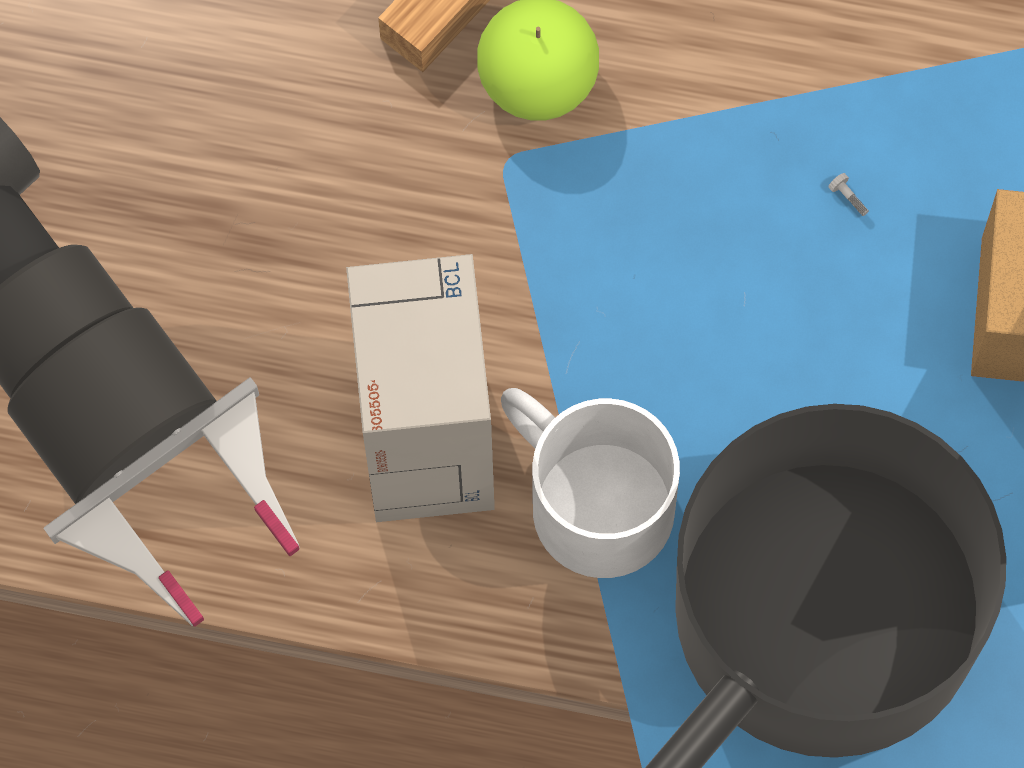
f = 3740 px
The distance from the pot @ (832, 584) to the bolt @ (847, 192) is 0.23m.
As far as I can tell, the mug @ (599, 482) is 2.04m from the camera.
The depth of the pot @ (832, 584) is 2.02m.
The point at (517, 428) sits 2.03m from the camera.
Looking through the camera, the box @ (422, 387) is about 1.89m away.
Looking at the point at (30, 298) and the point at (845, 502), what sits nearer the lens is the point at (30, 298).
